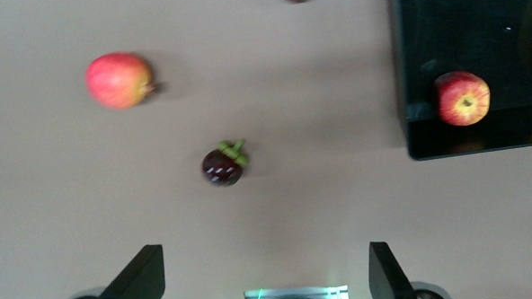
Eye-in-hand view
Gripper needs to go left or right to reach the dark red fruit? -> left
Gripper needs to go left or right to reach the apple located at (464, 95)? -> right
How far ahead of your fingertips is the dark red fruit, counting only the way the gripper faces? Give it in centimetres. Leave out the unit. -> 33.8
